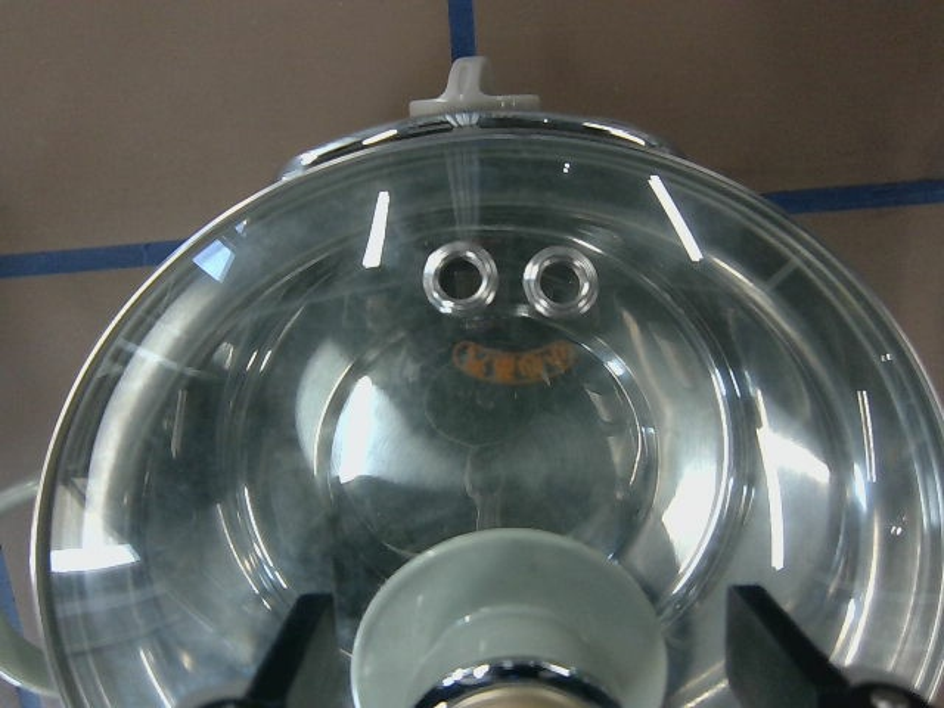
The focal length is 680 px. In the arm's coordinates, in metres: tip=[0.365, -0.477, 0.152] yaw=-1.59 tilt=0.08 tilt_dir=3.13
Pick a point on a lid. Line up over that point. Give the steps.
Lid: pixel (421, 409)
Spot straight below the gripper: (527, 605)
Gap right in the image ≈ -0.032 m
Gap up in the image ≈ 0.021 m
Image right, in the arm's axes = (cos(yaw), sin(yaw)) = (cos(-1.59), sin(-1.59)) = (-0.019, -1.000)
Image up, in the arm's axes = (-sin(yaw), cos(yaw)) = (1.000, -0.019)
Move = gap right × image right + gap up × image up = -0.032 × (-0.019, -1.000) + 0.021 × (1.000, -0.019) = (0.022, 0.032) m
Target = tip + move = (0.365, -0.477) + (0.022, 0.032) = (0.387, -0.445) m
Length of the move = √(0.022² + 0.032²) = 0.039 m
Already lined up (within 0.02 m)? 0.039 ≥ 0.02, so no
